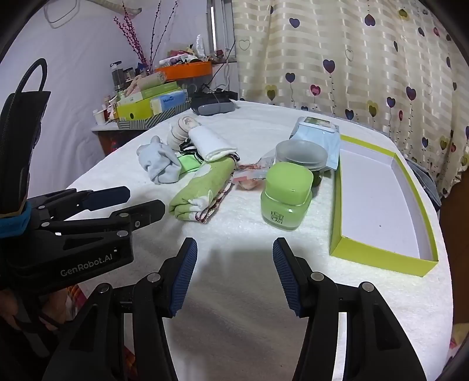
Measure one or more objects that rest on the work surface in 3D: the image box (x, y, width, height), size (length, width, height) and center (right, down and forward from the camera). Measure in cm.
green cosmetic jar: [261, 162, 53, 68]; [4.8, 4.5, 5.8]; [5.6, 1.0, 18.9] cm

